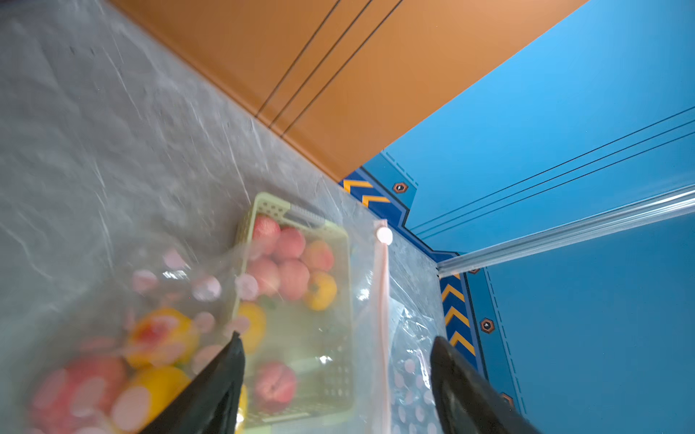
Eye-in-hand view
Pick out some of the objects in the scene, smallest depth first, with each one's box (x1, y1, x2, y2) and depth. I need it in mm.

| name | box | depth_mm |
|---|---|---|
| red peach | [254, 362, 298, 414] | 330 |
| red peach | [247, 257, 281, 296] | 369 |
| red peach | [252, 214, 281, 254] | 400 |
| red peach | [278, 259, 310, 301] | 410 |
| red peach | [273, 227, 306, 262] | 435 |
| red peach | [300, 240, 334, 272] | 465 |

